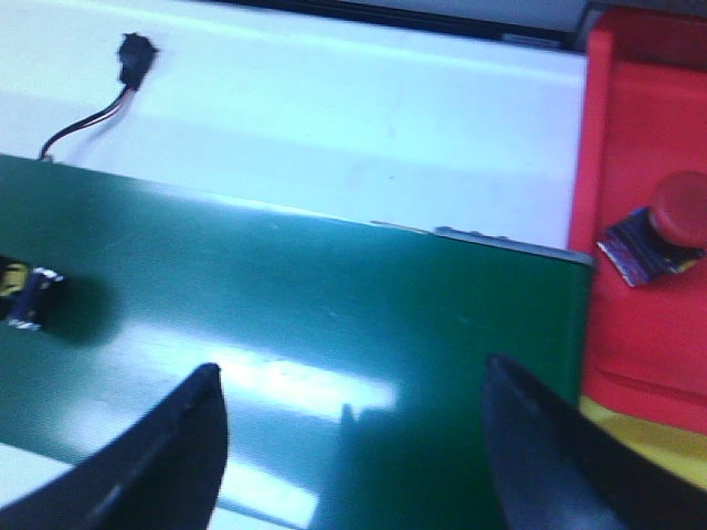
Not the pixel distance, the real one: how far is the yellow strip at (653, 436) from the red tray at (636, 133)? 188 millimeters
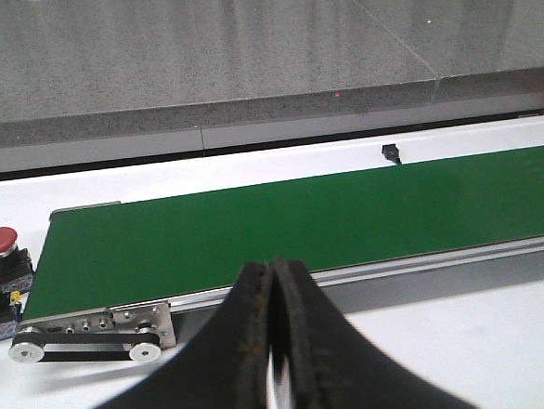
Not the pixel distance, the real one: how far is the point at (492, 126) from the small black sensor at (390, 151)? 205 millimeters
